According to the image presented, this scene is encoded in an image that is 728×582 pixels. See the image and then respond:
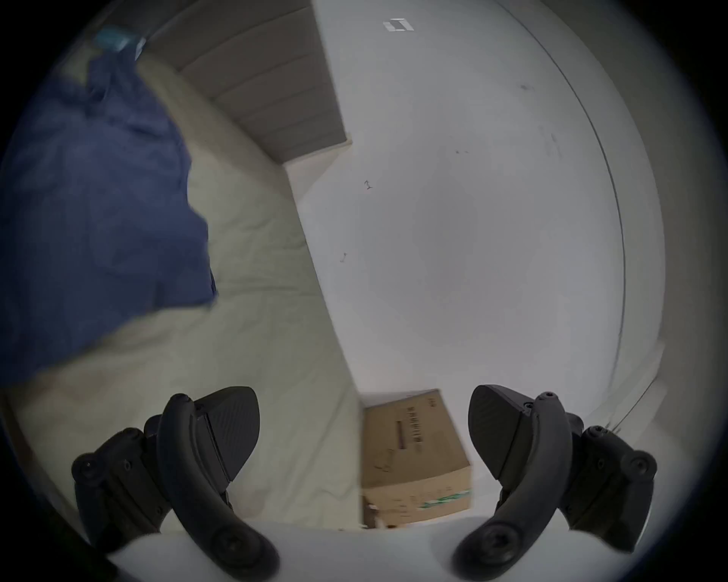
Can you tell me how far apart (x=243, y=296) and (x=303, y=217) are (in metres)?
0.678

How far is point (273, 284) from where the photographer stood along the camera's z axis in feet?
1.846

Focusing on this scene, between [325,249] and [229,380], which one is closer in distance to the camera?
[229,380]

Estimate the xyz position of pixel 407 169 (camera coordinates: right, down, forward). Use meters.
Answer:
(0.222, -0.634, 0.985)

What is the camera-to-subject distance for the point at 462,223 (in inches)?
40.18

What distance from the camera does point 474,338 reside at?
1.131 metres

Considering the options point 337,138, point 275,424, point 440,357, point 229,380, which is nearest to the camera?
point 229,380

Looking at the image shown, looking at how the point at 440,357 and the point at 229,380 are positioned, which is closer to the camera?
the point at 229,380

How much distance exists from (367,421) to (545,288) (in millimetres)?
1372

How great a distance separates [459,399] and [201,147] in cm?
167.4

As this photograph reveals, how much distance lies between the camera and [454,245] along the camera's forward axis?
41.16 inches

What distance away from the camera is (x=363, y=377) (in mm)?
1217

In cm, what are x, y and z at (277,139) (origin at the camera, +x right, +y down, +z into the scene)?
(-35.1, -62.1, 68.7)

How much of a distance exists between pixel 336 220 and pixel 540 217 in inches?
48.02

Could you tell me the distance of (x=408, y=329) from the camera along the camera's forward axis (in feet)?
3.753

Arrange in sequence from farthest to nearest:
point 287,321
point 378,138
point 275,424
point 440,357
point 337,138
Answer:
point 440,357 → point 378,138 → point 337,138 → point 287,321 → point 275,424

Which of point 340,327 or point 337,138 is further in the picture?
point 340,327

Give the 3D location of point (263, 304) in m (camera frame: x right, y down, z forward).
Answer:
(-0.245, 0.030, 0.487)

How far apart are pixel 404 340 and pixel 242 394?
113.8cm

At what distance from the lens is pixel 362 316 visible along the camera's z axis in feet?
3.755

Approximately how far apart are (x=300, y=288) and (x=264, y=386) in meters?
0.415

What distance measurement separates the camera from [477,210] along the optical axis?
1.001 m

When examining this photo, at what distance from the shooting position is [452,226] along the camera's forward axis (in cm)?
102.8
